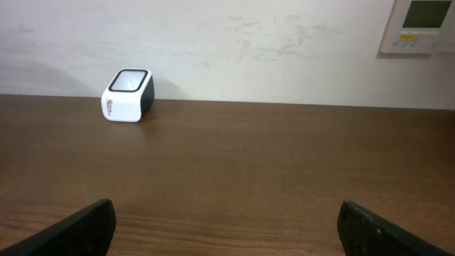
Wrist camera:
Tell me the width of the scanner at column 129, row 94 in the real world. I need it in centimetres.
Around 11.8 cm, I'd say.
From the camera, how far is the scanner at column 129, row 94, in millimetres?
503 mm or so.
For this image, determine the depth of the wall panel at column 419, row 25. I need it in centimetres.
It's about 49.6 cm away.
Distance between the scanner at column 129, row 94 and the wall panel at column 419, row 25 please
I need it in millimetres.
About 650 mm, straight-line.
